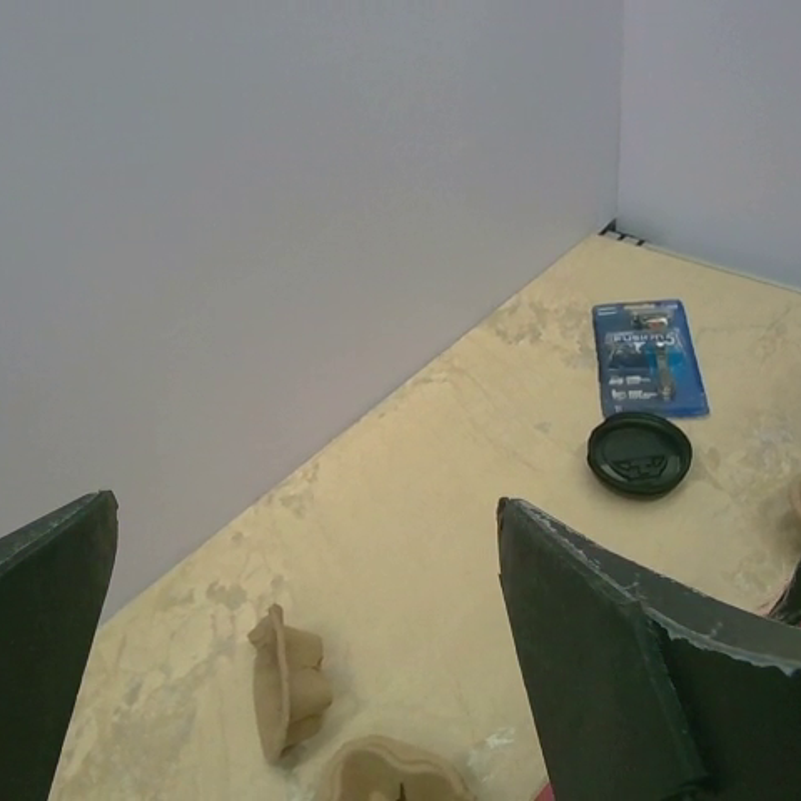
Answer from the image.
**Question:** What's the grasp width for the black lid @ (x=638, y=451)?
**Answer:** 93 mm

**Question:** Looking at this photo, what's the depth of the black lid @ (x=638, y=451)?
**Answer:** 629 mm

